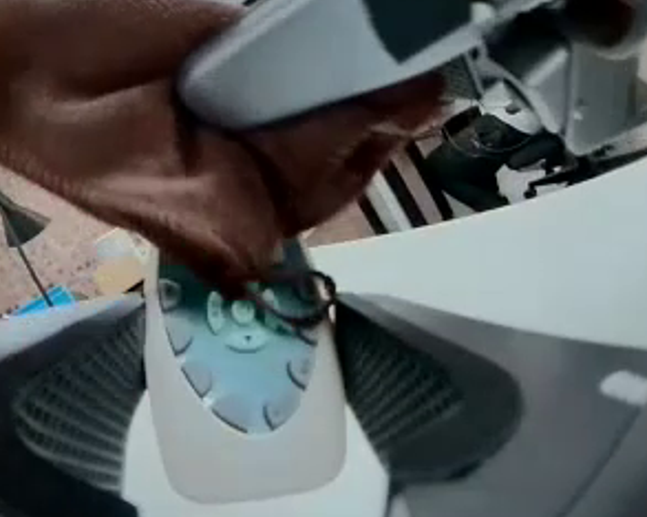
What's the distance to the spot at (138, 38) from the camera position (centimetres)? No need to be exact.
Around 7 cm.
What's the distance to the spot at (186, 343) from the camera position (centimetres)? No need to be exact.
Around 7 cm.
What's the distance to the spot at (100, 193) from the camera position (centimetres)? No need to be exact.
Around 8 cm.
What's the distance to the spot at (102, 120) from the camera position (centimetres)? No need to be exact.
Around 8 cm.
What's the distance to the spot at (138, 74) from the camera position (centimetres)? No need to be exact.
Around 7 cm.
